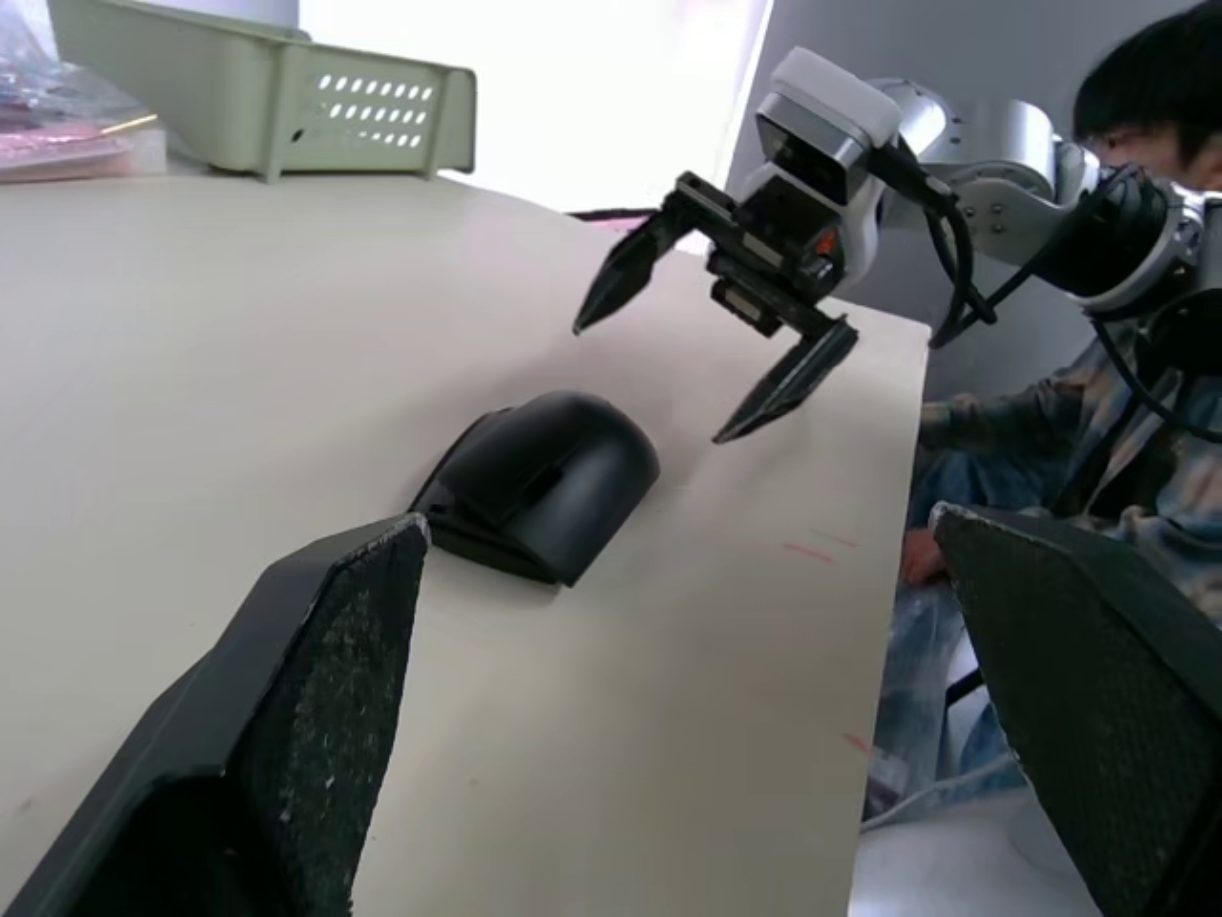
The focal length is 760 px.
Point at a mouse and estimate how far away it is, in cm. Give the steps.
Pixel: (541, 482)
Opposite edges: (468, 430), (607, 540)
Span in the image = √((607 − 468)² + (540 − 430)²) = 177 px
Actual span ≈ 6.3 cm
Distance from the camera = focal length × actual span ÷ span in the image = 760 × 6.3 ÷ 177 = 27.1 cm
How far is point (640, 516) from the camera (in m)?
0.291
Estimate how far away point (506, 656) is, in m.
0.206
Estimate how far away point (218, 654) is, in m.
0.064
